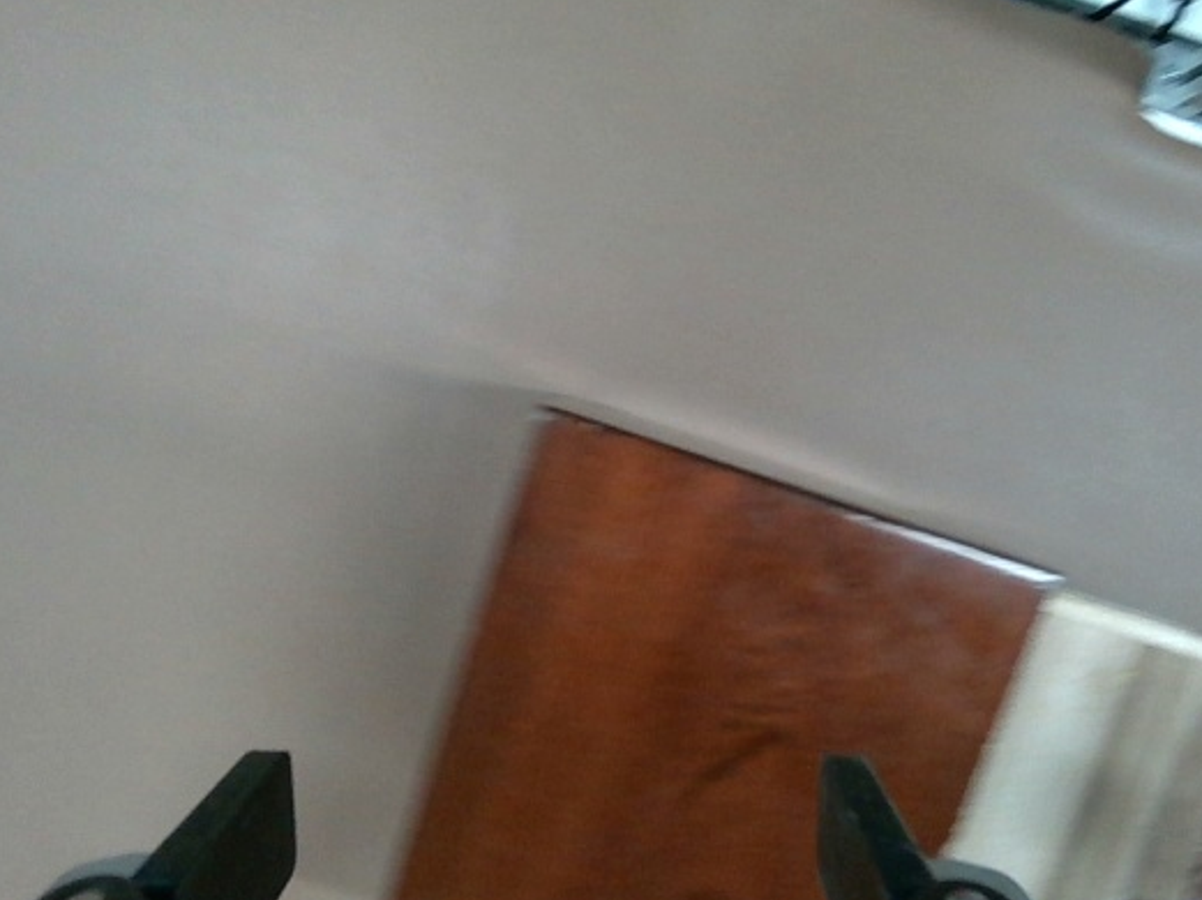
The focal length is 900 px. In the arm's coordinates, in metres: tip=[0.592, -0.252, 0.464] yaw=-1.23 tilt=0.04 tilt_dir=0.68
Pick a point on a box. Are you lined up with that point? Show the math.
Box: pixel (720, 732)
Going straight down, the gripper lands at: (598, 569)
Error right in the image ≈ 0.056 m
Error up in the image ≈ -0.080 m
Image right, in the arm's axes = (cos(yaw), sin(yaw)) = (cos(-1.23), sin(-1.23)) = (0.334, -0.942)
Image up, in the arm's axes = (-sin(yaw), cos(yaw)) = (0.942, 0.334)
Move = error right * image right + error up * image up = 0.056 * (0.334, -0.942) + (-0.080) * (0.942, 0.334) = (-0.057, -0.079) m
New position = tip + move = (0.592, -0.252) + (-0.057, -0.079) = (0.535, -0.331) m
Distance to move = sqrt((-0.057)^2 + (-0.079)^2) = 0.097 m
Lined up (within 0.02 m)? 0.097 >= 0.02, so no
